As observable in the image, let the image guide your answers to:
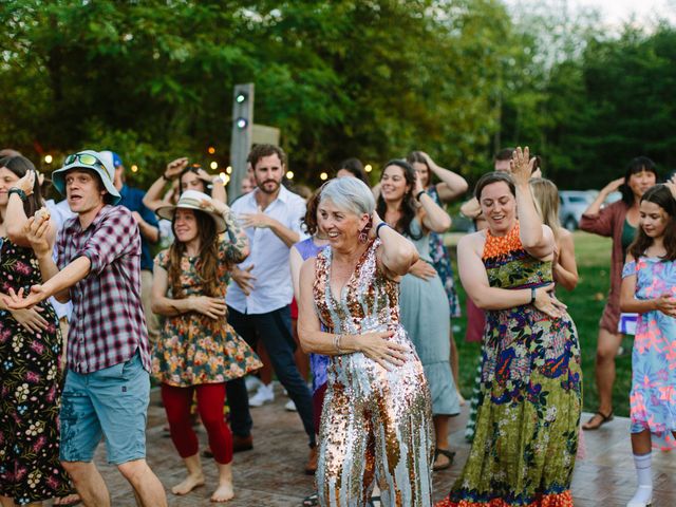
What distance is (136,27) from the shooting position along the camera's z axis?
10617 mm

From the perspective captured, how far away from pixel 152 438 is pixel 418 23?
1388 centimetres

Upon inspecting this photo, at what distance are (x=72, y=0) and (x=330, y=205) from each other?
4788mm

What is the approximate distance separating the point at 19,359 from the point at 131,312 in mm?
816

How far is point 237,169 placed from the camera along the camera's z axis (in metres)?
9.21

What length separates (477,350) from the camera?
37.0 feet

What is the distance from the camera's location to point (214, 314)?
219 inches

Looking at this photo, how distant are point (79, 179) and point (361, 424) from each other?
1.90m

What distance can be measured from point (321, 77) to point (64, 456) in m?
9.84

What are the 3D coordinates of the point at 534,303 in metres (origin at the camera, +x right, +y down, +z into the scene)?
(1.11, 0.28, 4.79)

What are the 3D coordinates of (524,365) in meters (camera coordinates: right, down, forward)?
(1.06, 0.64, 4.82)

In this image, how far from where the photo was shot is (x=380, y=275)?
3762mm

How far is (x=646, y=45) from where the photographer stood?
5056 centimetres

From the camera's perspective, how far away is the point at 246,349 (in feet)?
18.7

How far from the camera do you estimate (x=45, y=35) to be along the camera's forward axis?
31.0 feet

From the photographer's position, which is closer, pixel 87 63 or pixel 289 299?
pixel 289 299

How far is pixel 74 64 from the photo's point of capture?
1194 centimetres

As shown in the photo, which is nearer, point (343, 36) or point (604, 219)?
point (604, 219)

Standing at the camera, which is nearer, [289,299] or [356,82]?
[289,299]

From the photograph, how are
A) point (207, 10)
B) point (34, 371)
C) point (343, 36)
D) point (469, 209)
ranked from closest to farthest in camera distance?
1. point (34, 371)
2. point (469, 209)
3. point (207, 10)
4. point (343, 36)

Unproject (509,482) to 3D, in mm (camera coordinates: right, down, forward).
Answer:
(997, 1328, 4922)

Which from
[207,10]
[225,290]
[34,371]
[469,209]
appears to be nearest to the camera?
[34,371]

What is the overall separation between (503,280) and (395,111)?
46.3 ft
